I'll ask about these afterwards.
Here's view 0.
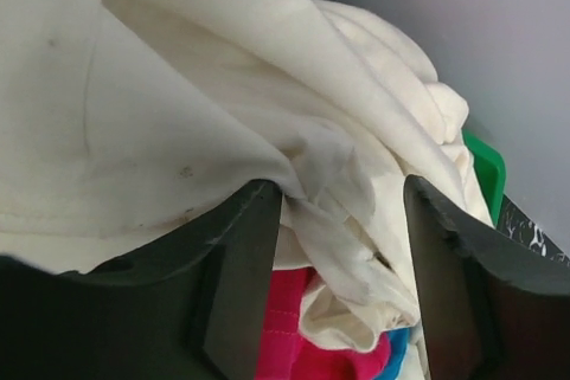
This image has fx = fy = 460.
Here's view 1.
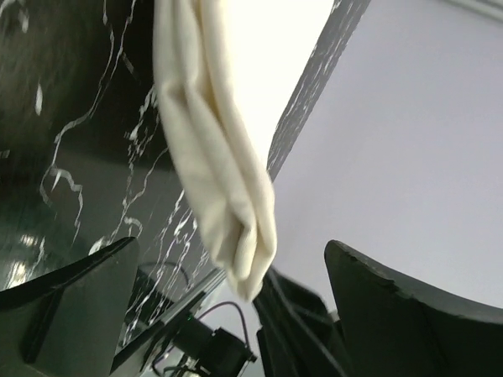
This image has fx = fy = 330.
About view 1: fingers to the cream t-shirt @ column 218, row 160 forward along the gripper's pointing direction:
3.9 centimetres.
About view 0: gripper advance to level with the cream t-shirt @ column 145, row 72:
1.3 centimetres.
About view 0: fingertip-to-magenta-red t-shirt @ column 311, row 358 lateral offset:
1.4 centimetres left.
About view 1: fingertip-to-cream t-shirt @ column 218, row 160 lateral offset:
0.7 centimetres left.
